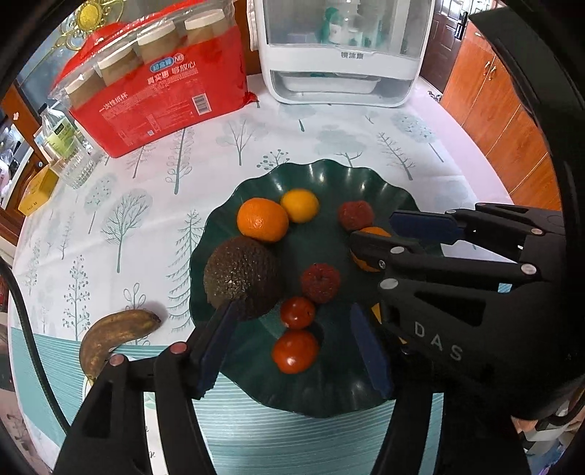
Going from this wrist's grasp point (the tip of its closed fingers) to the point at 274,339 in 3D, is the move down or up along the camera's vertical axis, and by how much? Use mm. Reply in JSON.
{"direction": "down", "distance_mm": 43}

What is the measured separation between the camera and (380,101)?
30.6cm

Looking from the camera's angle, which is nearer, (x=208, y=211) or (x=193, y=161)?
(x=208, y=211)

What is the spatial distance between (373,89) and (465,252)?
11.45 inches

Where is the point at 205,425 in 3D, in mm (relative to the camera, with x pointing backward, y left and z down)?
(-152, 81, 169)

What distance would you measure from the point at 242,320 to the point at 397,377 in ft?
0.378

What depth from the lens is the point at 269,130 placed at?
29.0 cm

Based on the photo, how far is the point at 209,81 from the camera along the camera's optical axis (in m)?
0.243

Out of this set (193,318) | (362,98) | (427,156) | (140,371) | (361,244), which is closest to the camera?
(140,371)

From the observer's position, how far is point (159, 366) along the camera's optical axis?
0.211 feet

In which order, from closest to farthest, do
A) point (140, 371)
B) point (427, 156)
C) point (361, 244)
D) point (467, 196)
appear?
point (140, 371)
point (361, 244)
point (467, 196)
point (427, 156)

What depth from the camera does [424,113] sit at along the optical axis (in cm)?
31.5

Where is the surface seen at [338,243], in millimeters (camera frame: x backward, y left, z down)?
(-209, -44, -3)

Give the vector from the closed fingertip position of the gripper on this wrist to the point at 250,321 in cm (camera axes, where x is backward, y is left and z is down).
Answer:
(-5.4, 3.5, 2.9)

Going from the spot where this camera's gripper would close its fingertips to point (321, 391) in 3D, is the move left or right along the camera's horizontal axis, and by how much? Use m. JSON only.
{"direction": "right", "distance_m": 0.025}

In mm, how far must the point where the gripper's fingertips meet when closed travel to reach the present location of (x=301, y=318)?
39

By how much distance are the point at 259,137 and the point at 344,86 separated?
167 millimetres

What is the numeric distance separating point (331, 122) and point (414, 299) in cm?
30.8

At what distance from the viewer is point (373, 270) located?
0.612 feet

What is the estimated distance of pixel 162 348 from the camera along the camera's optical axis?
18.2cm

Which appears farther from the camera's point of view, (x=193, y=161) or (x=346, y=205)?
(x=193, y=161)

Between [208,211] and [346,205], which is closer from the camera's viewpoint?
[346,205]

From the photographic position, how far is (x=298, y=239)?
213 millimetres

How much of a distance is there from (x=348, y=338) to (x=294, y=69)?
33.2 centimetres

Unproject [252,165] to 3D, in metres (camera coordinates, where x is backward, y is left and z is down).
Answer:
(-0.264, 0.047, -0.102)

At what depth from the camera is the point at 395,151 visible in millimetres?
269

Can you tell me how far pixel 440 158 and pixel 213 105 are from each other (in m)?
0.361
